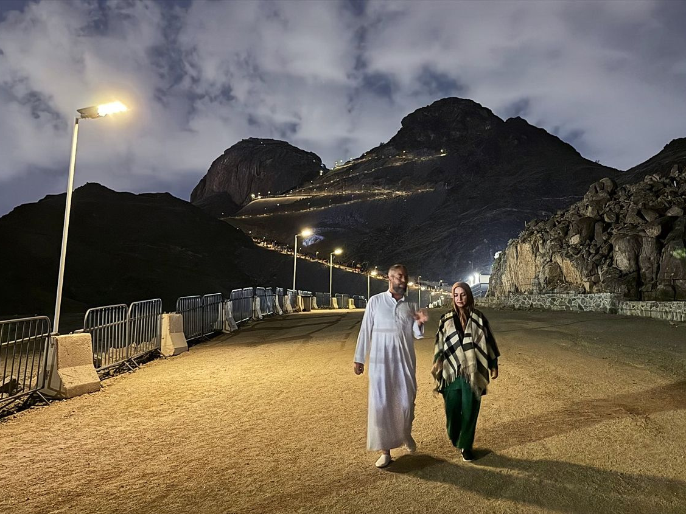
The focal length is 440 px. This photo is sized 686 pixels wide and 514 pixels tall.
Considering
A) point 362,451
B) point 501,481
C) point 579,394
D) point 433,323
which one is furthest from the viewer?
point 433,323

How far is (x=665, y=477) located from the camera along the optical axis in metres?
4.00

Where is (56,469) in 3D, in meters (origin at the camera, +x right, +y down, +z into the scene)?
(-2.96, 2.20, 4.62)

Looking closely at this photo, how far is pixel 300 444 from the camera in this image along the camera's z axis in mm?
5090

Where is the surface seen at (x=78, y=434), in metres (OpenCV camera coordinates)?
(-3.42, 2.29, 5.78)

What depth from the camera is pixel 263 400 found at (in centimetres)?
724

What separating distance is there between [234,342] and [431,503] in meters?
12.2

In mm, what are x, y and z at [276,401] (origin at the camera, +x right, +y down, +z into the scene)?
(-1075, 2323, 7159)

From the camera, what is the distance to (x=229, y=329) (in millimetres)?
18126

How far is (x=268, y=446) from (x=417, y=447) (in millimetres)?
1691

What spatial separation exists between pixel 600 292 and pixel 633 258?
293 cm

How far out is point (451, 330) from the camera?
454 centimetres

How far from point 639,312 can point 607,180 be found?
1675cm

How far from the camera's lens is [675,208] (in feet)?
85.7

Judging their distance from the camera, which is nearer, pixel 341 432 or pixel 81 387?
pixel 341 432

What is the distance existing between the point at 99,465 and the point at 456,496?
12.0 ft

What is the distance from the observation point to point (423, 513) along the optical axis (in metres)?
3.45

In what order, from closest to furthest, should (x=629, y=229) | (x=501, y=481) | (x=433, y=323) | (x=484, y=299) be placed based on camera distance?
(x=501, y=481), (x=433, y=323), (x=629, y=229), (x=484, y=299)

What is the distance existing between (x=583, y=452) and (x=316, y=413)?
3.36 meters

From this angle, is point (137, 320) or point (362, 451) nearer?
point (362, 451)

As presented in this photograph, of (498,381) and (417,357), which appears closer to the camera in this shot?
(498,381)

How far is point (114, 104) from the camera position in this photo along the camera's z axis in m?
8.63

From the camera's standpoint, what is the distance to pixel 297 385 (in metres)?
8.20
